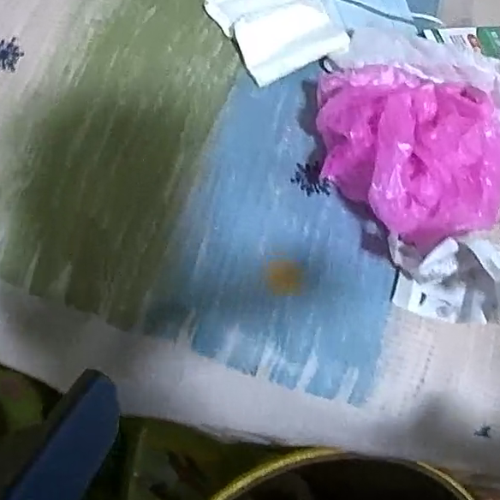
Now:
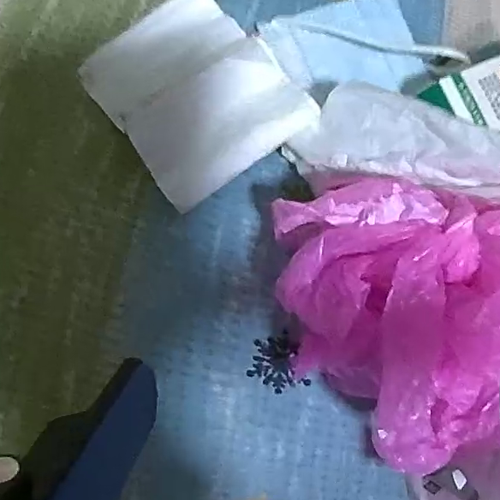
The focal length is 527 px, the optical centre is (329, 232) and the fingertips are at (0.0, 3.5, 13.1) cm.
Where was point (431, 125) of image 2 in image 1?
[413, 43]
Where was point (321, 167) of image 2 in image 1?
[347, 68]
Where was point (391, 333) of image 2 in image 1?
[383, 138]
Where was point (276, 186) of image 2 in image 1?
[318, 82]
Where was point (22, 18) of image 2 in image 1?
out of view
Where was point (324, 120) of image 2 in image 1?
[352, 44]
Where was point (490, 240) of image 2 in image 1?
[443, 96]
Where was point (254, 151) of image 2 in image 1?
[308, 56]
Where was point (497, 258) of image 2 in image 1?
[447, 103]
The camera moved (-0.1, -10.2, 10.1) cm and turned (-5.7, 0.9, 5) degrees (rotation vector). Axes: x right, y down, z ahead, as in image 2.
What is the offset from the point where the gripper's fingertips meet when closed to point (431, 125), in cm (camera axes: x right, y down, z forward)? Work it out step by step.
Same point in image 1: (413, 43)
Lens distortion: too large to triangulate
Depth by eye ≈ 16.8 cm
Right of the camera ≈ 3.4 cm
Down from the camera ≈ -3.5 cm
From the fingertips = (right, down, depth) - fingertips = (3.4, -3.5, 16.8) - (0.0, 3.5, 13.1) = (3.4, -7.0, 3.7) cm
Is that point where the fingertips would close? no
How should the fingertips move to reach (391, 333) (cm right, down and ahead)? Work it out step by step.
Same point in image 1: (383, 138)
Lens distortion: small
Corrected for the turn = (383, 138) rotated by (5.7, -0.9, -5) degrees = (365, 79)
Parallax in y = 79 - 333 = -254 px
Pixels from centre = 79 - 232 = -153 px
Depth = (focal length · move down - pixels from centre · move ahead) / parallax = (527 · (-10.2) - (-153) · 10.1) / (-254) = (-5375.4 - (-1545.3)) / (-254) = -3830.1 / (-254) = 15.1 cm
Right of the camera = (x - centre x) · depth / focal length = (391 - 329) · 15.1 / 527 = 1.8 cm
Down from the camera = (y - centre y) · depth / focal length = (333 - 232) · 15.1 / 527 = 2.9 cm
From the fingertips = (right, down, depth) - fingertips = (1.8, 2.9, 15.1) - (0.0, 3.5, 13.1) = (1.8, -0.6, 2.0) cm
Is that point where the fingertips would close? no
